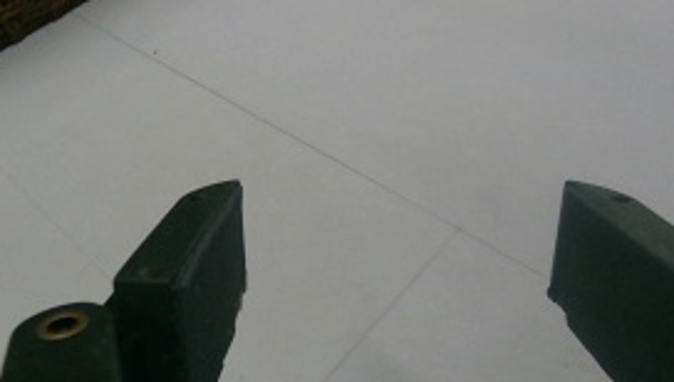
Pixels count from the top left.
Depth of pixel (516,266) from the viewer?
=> Maybe 0.177 m.
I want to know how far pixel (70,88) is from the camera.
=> It's roughly 0.285 m from the lens.
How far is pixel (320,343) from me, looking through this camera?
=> It's about 0.171 m away.
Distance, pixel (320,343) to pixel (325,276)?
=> 0.024 m or so.
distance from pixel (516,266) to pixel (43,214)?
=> About 0.190 m apart.
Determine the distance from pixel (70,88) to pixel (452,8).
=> Looks like 0.203 m.
